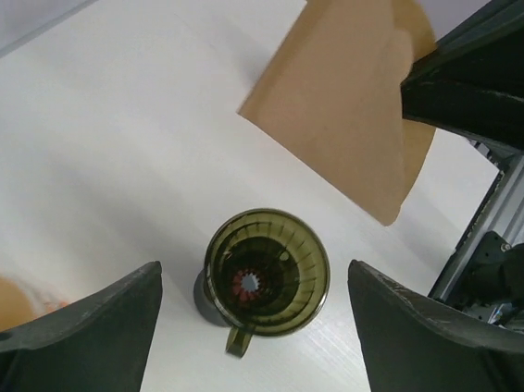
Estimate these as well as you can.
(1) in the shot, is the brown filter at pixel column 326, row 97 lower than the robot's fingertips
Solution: No
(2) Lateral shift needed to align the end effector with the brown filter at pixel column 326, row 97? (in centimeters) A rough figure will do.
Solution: Right by 3 cm
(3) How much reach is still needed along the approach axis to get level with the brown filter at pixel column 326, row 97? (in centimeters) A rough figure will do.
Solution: 7 cm
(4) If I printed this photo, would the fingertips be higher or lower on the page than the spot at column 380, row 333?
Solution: Higher
